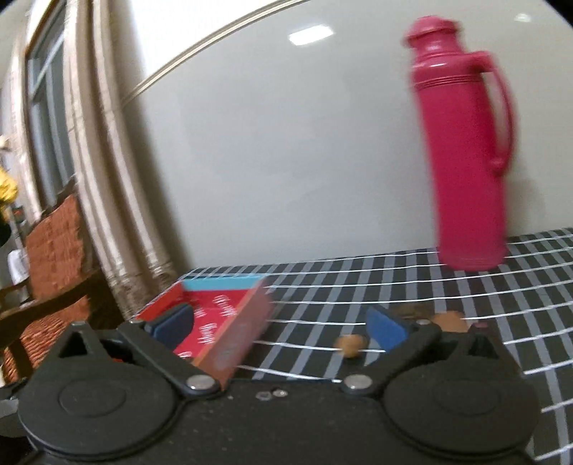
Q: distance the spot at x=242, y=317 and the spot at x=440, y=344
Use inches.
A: 10.5
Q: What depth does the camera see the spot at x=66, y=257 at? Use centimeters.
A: 79.9
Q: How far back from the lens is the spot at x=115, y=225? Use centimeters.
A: 63.0
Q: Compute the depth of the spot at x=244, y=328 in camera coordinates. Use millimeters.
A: 315
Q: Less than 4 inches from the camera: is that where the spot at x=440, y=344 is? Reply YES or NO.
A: YES
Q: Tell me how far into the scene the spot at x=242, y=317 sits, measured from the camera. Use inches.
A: 12.4
